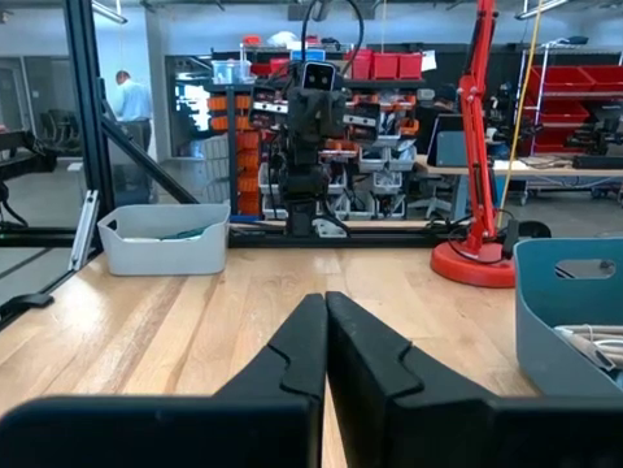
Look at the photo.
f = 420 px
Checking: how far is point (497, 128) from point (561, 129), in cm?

Approx. 45.3 cm.

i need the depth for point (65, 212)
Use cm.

Approx. 389.8 cm.

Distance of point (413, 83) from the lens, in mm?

Approx. 2252 mm.

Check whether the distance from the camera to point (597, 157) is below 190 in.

Yes.

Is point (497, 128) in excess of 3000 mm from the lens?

No.

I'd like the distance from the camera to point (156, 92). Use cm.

Approx. 429.0 cm.

